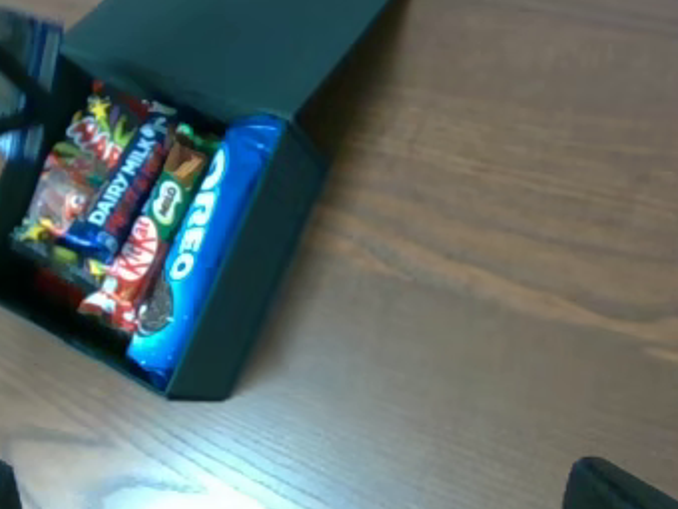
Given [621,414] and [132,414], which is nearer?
[621,414]

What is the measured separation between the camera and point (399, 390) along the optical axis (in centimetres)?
41.2

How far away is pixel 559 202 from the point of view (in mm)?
412

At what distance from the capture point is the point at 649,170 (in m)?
0.403

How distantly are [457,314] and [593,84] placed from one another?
168 mm

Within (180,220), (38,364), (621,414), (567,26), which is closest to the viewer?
(621,414)

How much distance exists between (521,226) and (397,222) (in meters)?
0.078

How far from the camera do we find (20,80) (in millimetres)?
322

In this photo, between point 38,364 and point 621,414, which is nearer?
point 621,414

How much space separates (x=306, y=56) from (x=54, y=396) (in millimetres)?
314

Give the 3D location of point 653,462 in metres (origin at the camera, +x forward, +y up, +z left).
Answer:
(0.366, -0.114, -0.172)

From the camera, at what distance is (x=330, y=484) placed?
1.344 feet

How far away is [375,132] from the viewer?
0.456 metres

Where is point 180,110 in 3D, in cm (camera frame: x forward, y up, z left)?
(44.4, 10.0, 11.1)

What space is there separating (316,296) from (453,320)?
0.092m

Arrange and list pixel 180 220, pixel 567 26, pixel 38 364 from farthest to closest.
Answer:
pixel 38 364 → pixel 567 26 → pixel 180 220

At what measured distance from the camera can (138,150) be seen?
42.5cm

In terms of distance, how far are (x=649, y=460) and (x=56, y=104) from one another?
0.452m

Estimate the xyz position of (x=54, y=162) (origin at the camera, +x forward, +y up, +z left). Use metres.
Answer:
(0.450, 0.066, 0.204)

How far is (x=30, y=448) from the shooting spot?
0.475 metres

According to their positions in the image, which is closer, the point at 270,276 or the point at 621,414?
the point at 621,414

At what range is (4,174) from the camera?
44.1cm

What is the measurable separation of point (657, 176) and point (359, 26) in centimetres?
20.4
